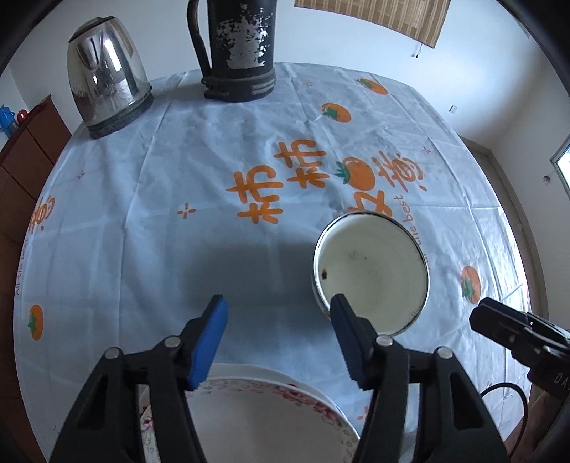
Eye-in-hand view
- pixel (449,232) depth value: 9.3 inches.
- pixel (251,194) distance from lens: 9.2 inches.
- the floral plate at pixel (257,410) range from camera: 5.2 inches.
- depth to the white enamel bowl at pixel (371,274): 8.1 inches.
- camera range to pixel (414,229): 9.1 inches.
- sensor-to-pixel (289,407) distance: 5.1 inches.
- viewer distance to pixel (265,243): 8.3 inches.
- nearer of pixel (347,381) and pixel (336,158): Pixel (347,381).
